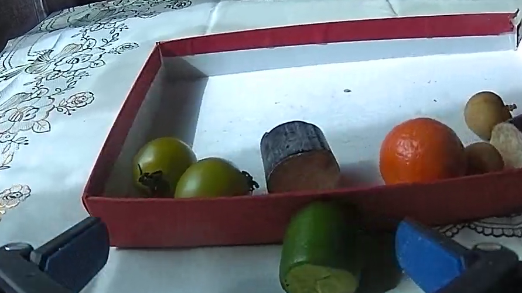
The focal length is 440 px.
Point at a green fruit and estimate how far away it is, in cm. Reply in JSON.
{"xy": [211, 178], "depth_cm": 19.0}
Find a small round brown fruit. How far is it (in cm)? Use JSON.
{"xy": [485, 110], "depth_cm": 22.6}
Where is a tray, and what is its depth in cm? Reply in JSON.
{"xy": [351, 78], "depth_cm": 31.5}
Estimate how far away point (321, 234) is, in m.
0.160
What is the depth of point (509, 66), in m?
0.306
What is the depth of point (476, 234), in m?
0.181
